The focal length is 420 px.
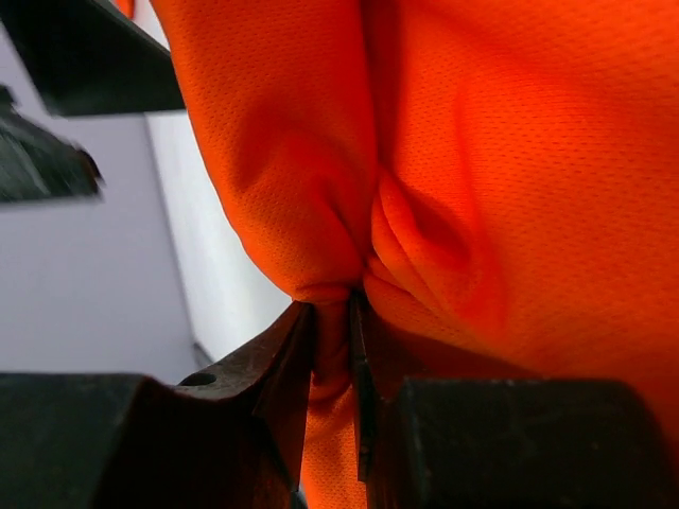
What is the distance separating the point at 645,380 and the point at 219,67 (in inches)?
4.22

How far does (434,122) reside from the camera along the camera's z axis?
0.096 meters

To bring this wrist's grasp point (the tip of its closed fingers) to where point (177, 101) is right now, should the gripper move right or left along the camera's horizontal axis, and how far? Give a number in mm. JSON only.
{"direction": "left", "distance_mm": 63}

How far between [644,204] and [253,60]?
0.085 metres

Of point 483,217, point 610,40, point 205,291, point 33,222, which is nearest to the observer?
point 610,40

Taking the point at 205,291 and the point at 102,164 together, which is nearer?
the point at 205,291

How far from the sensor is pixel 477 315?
0.295 feet

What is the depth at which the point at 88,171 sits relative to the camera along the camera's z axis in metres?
0.105

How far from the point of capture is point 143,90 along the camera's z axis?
166 mm

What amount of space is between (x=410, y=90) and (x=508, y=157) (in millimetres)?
34

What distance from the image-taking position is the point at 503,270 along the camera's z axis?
8.4cm

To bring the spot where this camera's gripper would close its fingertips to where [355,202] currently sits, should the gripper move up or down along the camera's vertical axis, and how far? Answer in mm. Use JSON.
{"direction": "up", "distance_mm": 32}

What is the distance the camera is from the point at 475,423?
32mm

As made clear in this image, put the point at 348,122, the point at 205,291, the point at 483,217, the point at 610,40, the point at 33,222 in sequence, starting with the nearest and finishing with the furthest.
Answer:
the point at 610,40, the point at 483,217, the point at 348,122, the point at 205,291, the point at 33,222

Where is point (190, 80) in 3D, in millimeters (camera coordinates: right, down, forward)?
(-38, -42, 100)

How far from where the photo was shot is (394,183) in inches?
4.33

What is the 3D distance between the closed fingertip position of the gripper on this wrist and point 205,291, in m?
0.327

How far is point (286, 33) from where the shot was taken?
0.096 m

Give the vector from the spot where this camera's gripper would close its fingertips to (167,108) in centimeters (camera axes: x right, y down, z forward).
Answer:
(-6.9, -7.7, 2.0)

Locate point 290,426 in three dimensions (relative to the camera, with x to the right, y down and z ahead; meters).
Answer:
(-0.015, 0.044, 0.105)

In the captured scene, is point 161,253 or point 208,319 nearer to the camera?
point 208,319

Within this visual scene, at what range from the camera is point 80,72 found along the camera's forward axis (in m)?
0.164

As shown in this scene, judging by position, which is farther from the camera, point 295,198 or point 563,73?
point 295,198

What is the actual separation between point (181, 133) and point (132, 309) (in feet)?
1.020

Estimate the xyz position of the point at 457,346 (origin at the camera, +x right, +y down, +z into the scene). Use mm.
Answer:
(25, 22, 97)

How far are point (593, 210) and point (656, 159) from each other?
1.1cm
